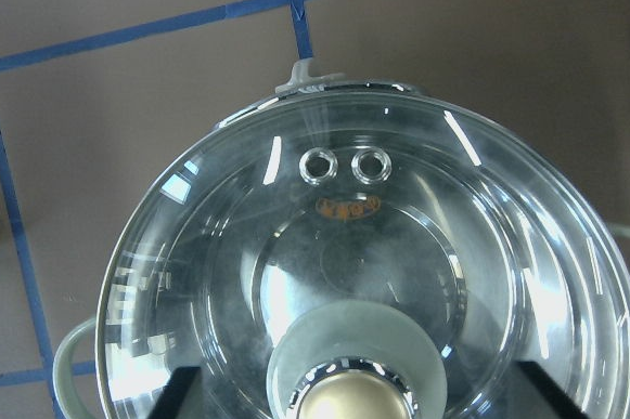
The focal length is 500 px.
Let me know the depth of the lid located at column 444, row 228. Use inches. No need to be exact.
It's 11 inches away.
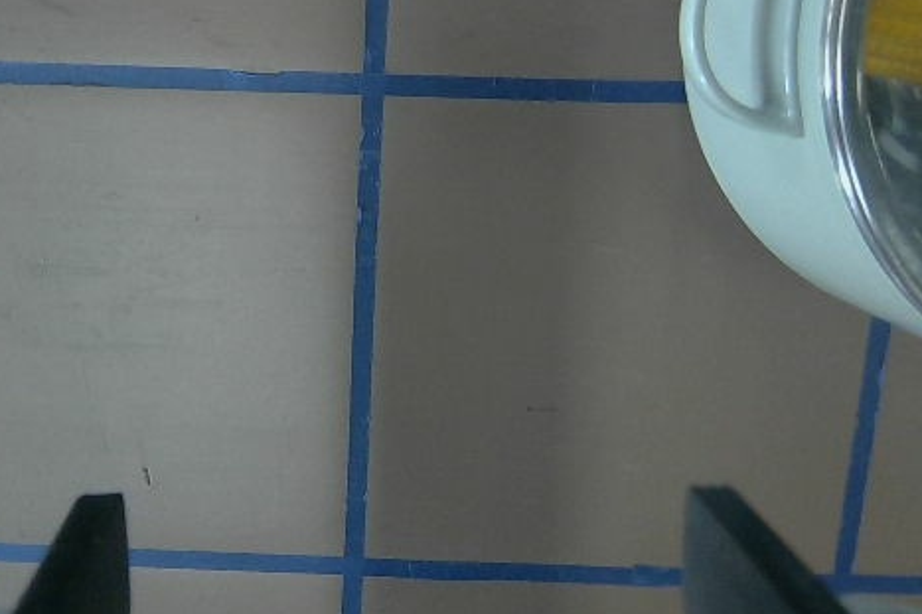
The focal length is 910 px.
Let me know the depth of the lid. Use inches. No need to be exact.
It's 12 inches away.
